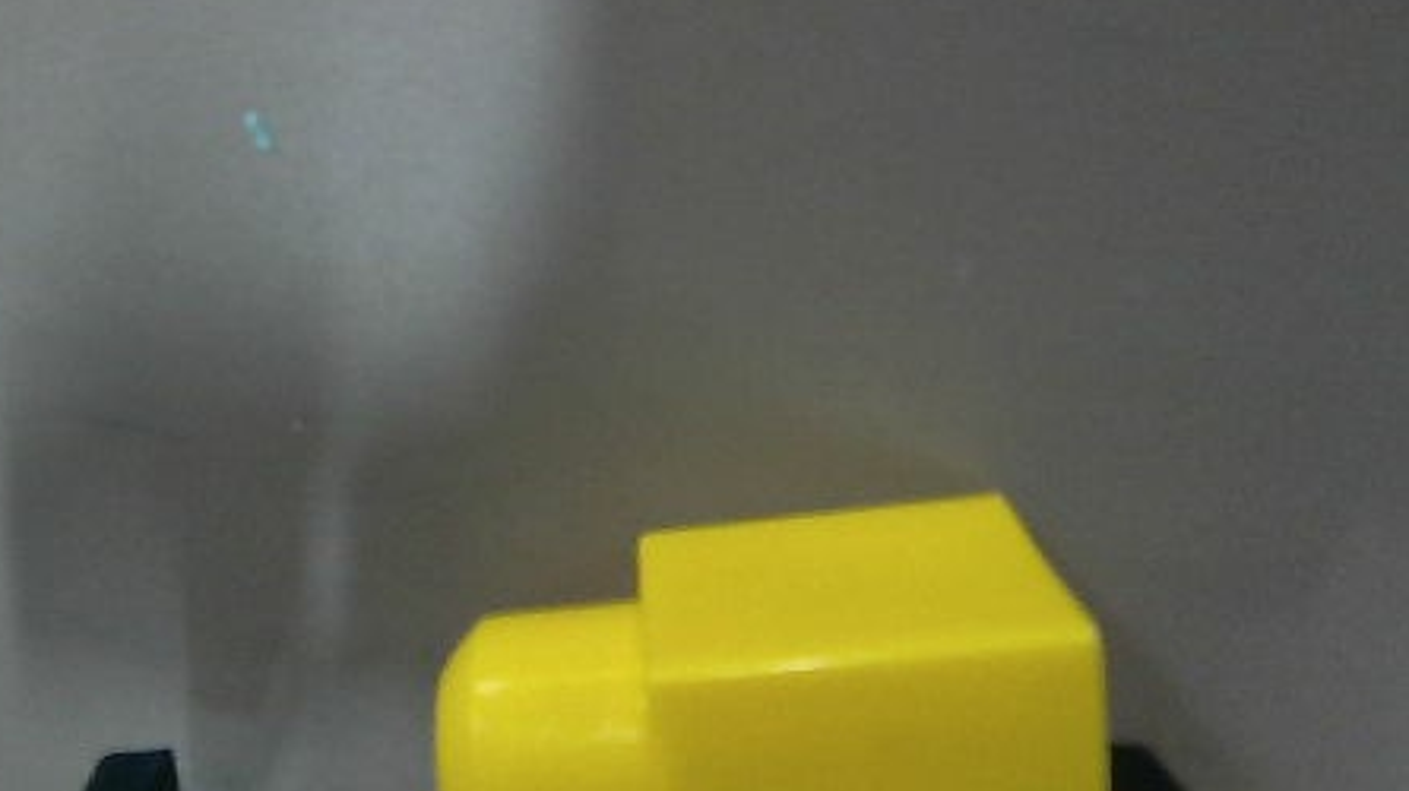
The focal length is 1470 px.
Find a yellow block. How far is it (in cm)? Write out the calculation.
Location: (821, 754)
Edge pixels: (443, 773), (1104, 742)
Size in the image = √((1104 − 443)² + (773 − 742)²) = 662 px
True size ≈ 5.8 cm
Depth = focal length × true size / size in the image = 1470 × 5.8 / 662 = 12.9 cm
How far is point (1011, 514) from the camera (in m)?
0.145
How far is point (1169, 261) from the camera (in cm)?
14.8
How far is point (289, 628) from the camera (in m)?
0.160
